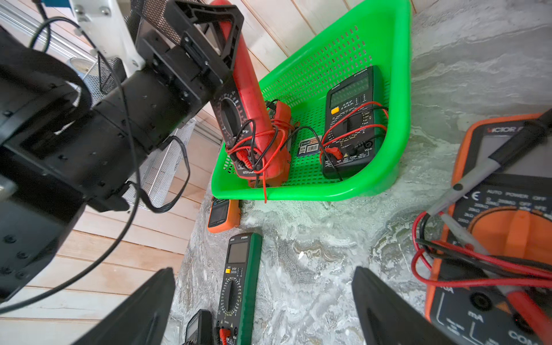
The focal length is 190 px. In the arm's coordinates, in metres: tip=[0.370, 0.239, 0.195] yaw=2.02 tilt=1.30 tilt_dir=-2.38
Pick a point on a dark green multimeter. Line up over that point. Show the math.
Dark green multimeter: at (352, 119)
Going straight down, the gripper lands at: (408, 312)
Error right in the picture ≈ 0.035 m (measured parallel to the ground, though from here the point appears left of the landing spot)
Error up in the picture ≈ 0.208 m
Picture right, in the arm's axes = (cos(yaw), sin(yaw)) = (cos(2.02), sin(2.02)) = (-0.434, 0.901)
Picture up, in the arm's axes = (-sin(yaw), cos(yaw)) = (-0.901, -0.434)
Move = error right × picture right + error up × picture up = 0.035 × (-0.434, 0.901) + 0.208 × (-0.901, -0.434) = (-0.203, -0.059) m
New position = tip + move = (0.370, 0.239) + (-0.203, -0.059) = (0.167, 0.180) m
Length of the move = √((-0.203)² + (-0.059)²) = 0.211 m
Lined up before moving (within 0.02 m)? 0.211 ≥ 0.02, so no
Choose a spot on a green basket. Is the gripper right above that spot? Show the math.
Green basket: at (400, 89)
Going straight down, the gripper lands at: (408, 312)
Error right in the picture ≈ 0.093 m (measured parallel to the ground, though from here the point appears left of the landing spot)
Error up in the picture ≈ 0.146 m
Picture right, in the arm's axes = (cos(yaw), sin(yaw)) = (cos(2.02), sin(2.02)) = (-0.434, 0.901)
Picture up, in the arm's axes = (-sin(yaw), cos(yaw)) = (-0.901, -0.434)
Move = error right × picture right + error up × picture up = 0.093 × (-0.434, 0.901) + 0.146 × (-0.901, -0.434) = (-0.172, 0.020) m
New position = tip + move = (0.370, 0.239) + (-0.172, 0.020) = (0.198, 0.259) m
Length of the move = √((-0.172)² + 0.020²) = 0.173 m
Lined up (within 0.02 m)? 0.173 ≥ 0.02, so no
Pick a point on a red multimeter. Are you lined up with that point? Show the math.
Red multimeter: at (250, 99)
Going straight down, the gripper lands at: (408, 312)
Error right in the picture ≈ -0.027 m
Error up in the picture ≈ 0.185 m
Picture right, in the arm's axes = (cos(yaw), sin(yaw)) = (cos(2.02), sin(2.02)) = (-0.434, 0.901)
Picture up, in the arm's axes = (-sin(yaw), cos(yaw)) = (-0.901, -0.434)
Move = error right × picture right + error up × picture up = -0.027 × (-0.434, 0.901) + 0.185 × (-0.901, -0.434) = (-0.155, -0.105) m
New position = tip + move = (0.370, 0.239) + (-0.155, -0.105) = (0.215, 0.134) m
Length of the move = √((-0.155)² + (-0.105)²) = 0.187 m
Lined up (within 0.02 m)? 0.187 ≥ 0.02, so no
